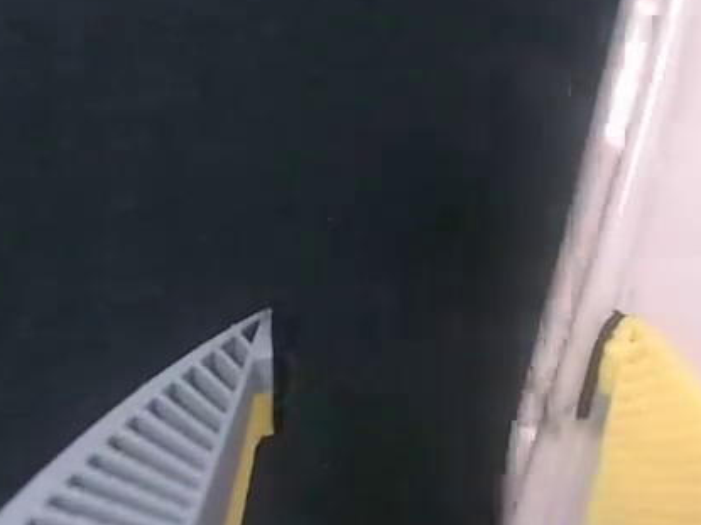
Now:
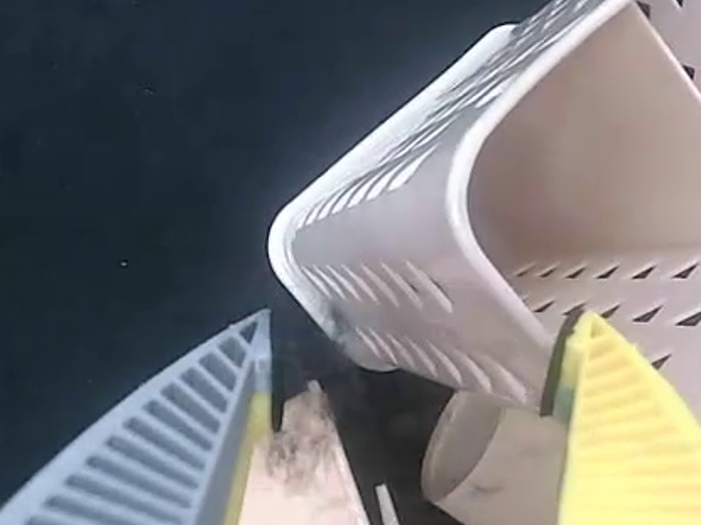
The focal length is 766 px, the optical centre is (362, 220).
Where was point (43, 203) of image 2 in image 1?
hidden
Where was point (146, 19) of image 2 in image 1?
[280, 92]
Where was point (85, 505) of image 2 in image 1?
on the gripper
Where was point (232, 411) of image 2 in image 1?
on the gripper
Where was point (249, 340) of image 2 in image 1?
on the gripper
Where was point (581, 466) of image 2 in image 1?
on the gripper
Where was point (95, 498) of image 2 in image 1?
on the gripper
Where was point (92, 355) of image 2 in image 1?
out of view
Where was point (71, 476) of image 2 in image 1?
on the gripper
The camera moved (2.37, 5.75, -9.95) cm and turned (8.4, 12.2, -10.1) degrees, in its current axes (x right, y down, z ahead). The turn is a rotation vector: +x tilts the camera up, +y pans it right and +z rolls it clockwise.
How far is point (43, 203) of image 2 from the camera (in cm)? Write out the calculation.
Same point in image 1: hidden, so can't triangulate
Depth ≈ 24.4 cm
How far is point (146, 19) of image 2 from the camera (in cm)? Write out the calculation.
Same point in image 1: (280, 92)
Lens distortion: small
Corrected for the turn = (280, 92) rotated by (-8.4, -12.2, 10.1) degrees = (127, 175)
Disparity in y = 175 - 19 = 156 px
Pixels from centre = 175 - 220 = -45 px
Depth = (focal length · move down - pixels from centre · move ahead) / disparity = (766 · 5.75 - (-45) · (-9.95)) / 156 = (4404.5 - 447.75) / 156 = 3956.75 / 156 = 25.4 cm
